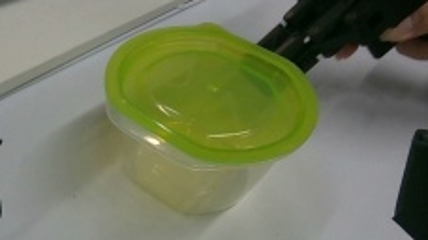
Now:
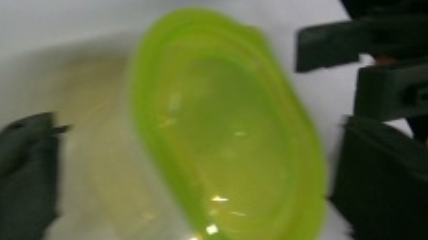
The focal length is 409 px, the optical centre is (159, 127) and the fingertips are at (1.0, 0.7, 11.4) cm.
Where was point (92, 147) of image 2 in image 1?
[132, 160]
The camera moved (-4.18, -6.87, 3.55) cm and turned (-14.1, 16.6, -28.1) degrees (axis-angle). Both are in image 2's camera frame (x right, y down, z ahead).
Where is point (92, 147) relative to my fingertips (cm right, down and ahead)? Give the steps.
Same point in image 1: (132, 160)
Lens distortion: small
Corrected for the turn = (132, 160) rotated by (14.1, -16.6, 28.1) degrees = (22, 12)
Shift in y = 12 - 147 = -135 px
Pixels from centre = 12 - 127 = -115 px
Depth = (focal length · move down - pixels from centre · move ahead) / shift = (409 · (-6.87) - (-115) · 3.55) / (-135) = (-2809.83 - (-408.25)) / (-135) = -2401.58 / (-135) = 17.8 cm
Right of the camera = (x - centre x) · depth / focal length = (92 - 159) · 17.8 / 409 = -2.9 cm
Down from the camera = (y - centre y) · depth / focal length = (147 - 127) · 17.8 / 409 = 0.9 cm
Offset = (right, down, depth) - fingertips = (-2.9, 0.9, 17.8) - (1.0, 0.7, 11.4) = (-3.9, 0.2, 6.4) cm
Between the fingers? no
